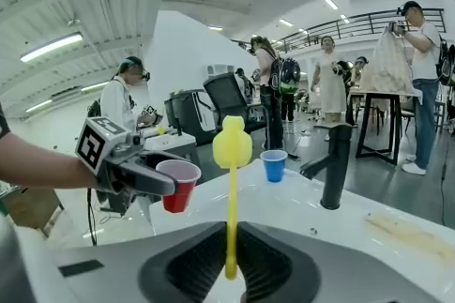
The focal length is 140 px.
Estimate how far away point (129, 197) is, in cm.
20.2
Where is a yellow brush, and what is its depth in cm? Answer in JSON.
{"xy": [231, 189], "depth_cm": 12.4}
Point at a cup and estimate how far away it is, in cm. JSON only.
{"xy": [180, 198], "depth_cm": 21.9}
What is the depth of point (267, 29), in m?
4.151
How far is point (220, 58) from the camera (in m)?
3.832
